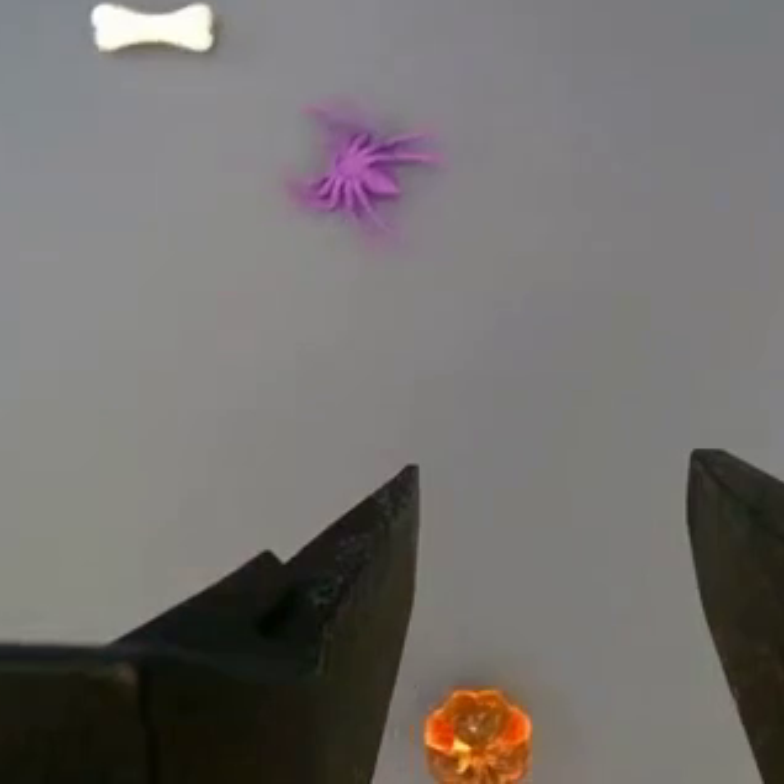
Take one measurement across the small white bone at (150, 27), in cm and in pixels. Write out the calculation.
Real size ≈ 2.5 cm
Endpoints: (94, 27), (213, 27)
Size in the image = 213 - 94 = 119 px
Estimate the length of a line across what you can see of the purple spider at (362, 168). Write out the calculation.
Real size ≈ 1.9 cm
Endpoints: (348, 213), (374, 133)
Size in the image = √((374 - 348)² + (213 - 133)²) = 84 px
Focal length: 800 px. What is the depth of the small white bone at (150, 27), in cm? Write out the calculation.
Depth = focal length · real size / size in the image = 800 · 2.5 / 119 = 16.8 cm
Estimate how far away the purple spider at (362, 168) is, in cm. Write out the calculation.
Depth = focal length · real size / size in the image = 800 · 1.9 / 84 = 18.1 cm
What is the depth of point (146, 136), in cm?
17.4
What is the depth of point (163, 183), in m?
0.174
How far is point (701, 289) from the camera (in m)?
0.179
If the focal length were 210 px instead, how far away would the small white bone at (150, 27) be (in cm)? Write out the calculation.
Depth = focal length · real size / size in the image = 210 · 2.5 / 119 = 4.4 cm
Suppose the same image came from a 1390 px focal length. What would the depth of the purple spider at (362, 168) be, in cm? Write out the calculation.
Depth = focal length · real size / size in the image = 1390 · 1.9 / 84 = 31.4 cm
